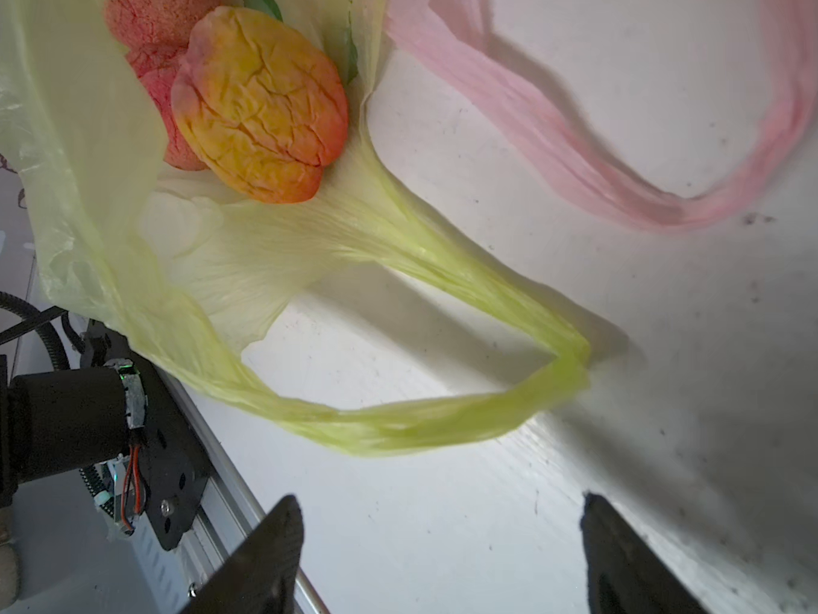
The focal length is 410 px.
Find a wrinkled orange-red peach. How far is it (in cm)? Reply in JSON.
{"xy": [258, 90], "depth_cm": 15.2}
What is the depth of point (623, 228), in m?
0.128
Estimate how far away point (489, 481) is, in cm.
15.2
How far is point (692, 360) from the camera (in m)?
0.119
